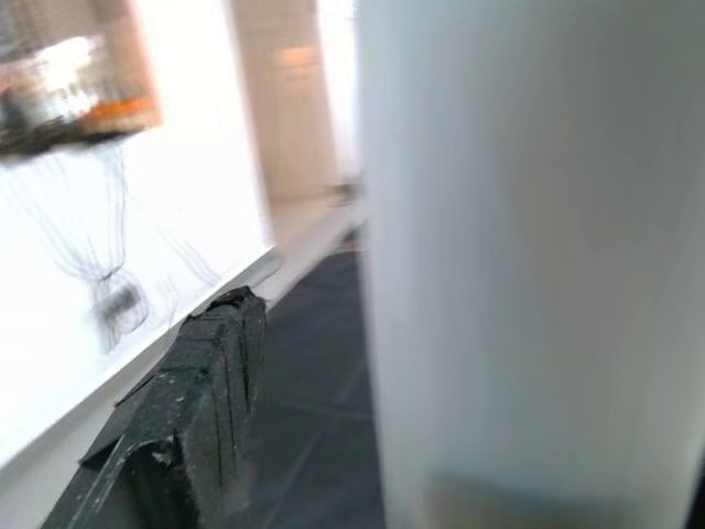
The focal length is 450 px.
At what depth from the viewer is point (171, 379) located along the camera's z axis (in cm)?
7.1

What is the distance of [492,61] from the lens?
3.8 centimetres

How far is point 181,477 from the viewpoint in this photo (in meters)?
0.062

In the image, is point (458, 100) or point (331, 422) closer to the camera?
point (458, 100)

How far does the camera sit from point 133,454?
6.0 cm

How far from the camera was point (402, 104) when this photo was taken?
0.045 m

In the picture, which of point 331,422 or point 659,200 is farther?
point 331,422

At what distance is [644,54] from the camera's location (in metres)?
0.035

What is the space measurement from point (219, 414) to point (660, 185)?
0.215 ft

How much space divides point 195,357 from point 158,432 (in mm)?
16

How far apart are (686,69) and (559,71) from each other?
0.010 metres

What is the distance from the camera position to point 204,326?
0.285 ft

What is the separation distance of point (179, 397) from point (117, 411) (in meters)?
0.010

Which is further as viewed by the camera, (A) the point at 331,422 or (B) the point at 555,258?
(A) the point at 331,422

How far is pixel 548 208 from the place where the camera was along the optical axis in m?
0.040

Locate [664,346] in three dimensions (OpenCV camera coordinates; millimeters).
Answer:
(30, 8, 43)

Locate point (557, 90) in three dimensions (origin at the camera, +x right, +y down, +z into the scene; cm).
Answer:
(1.7, -1.4, 3.7)

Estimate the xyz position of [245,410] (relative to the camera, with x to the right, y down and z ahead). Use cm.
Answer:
(-1.9, 2.6, 7.7)

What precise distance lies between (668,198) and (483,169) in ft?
0.051

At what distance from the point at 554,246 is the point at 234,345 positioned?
6.0cm

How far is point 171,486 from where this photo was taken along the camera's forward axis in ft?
0.202
